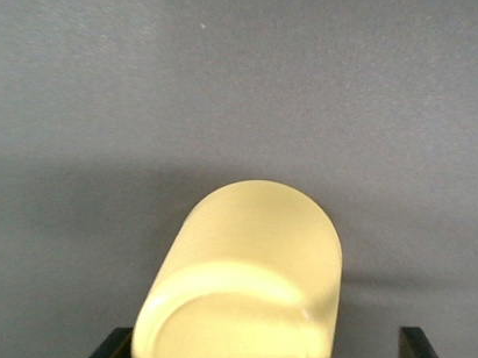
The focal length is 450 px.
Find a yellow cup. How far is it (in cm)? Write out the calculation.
Location: (235, 328)
Edge pixels: (159, 270), (329, 354)
Apparent size = √((329 − 159)² + (354 − 270)²) = 190 px
Physical size ≈ 5.5 cm
Depth = focal length × physical size ÷ apparent size = 450 × 5.5 ÷ 190 = 13.0 cm
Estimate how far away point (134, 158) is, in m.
0.201
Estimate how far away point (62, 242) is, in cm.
20.8
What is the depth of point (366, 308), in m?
0.210
